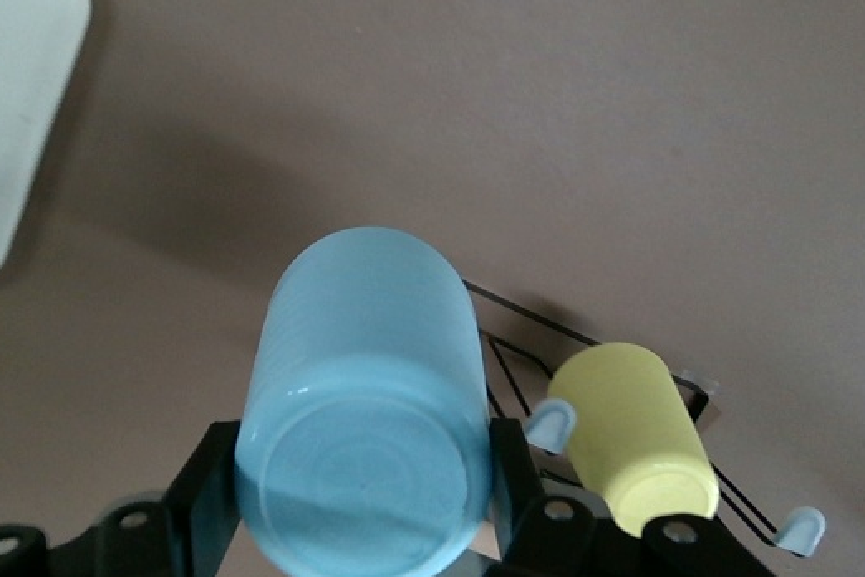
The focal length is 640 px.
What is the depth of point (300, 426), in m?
0.131
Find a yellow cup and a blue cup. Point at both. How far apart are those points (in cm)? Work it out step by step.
Yellow cup: pixel (633, 438), depth ≈ 32.4 cm
Blue cup: pixel (362, 423), depth ≈ 13.1 cm
Offset in the image plane ≈ 14.4 cm
Depth offset = 32.4 - 13.1 = 19.3 cm
Distance = sqrt(offset in the image plane^2 + depth offset^2) = sqrt(14.4^2 + 19.3^2) = 24.1 cm
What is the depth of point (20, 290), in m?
0.408
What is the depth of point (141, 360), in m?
0.426
